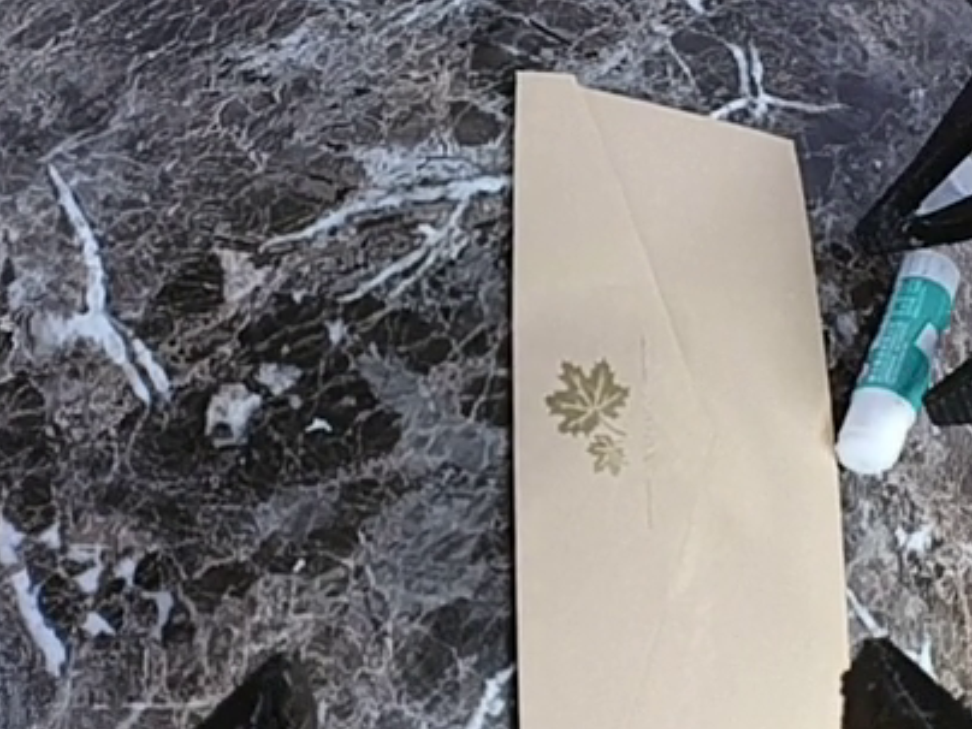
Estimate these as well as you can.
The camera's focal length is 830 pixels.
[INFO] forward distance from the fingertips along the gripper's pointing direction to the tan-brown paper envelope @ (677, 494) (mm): 118
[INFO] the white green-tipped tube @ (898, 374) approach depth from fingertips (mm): 155
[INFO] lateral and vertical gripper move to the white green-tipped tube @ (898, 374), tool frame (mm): 106 to the right, then 52 down
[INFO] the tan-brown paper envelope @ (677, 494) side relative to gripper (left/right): right
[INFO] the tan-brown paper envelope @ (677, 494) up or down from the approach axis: down
